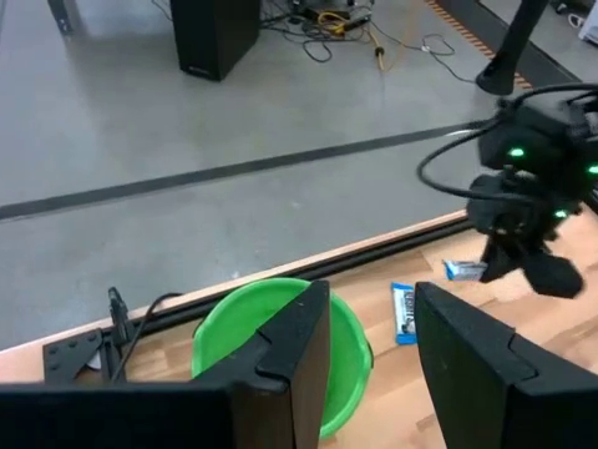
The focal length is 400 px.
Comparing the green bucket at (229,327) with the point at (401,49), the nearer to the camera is the green bucket at (229,327).
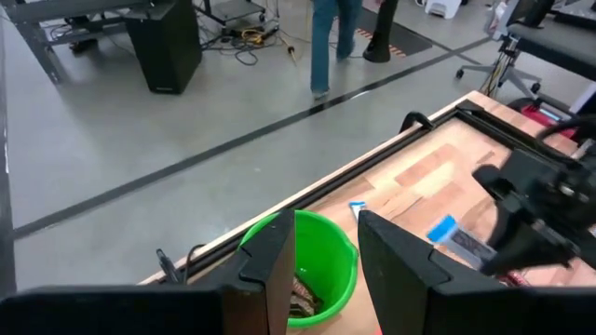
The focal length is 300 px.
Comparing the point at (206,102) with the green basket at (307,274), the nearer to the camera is the green basket at (307,274).
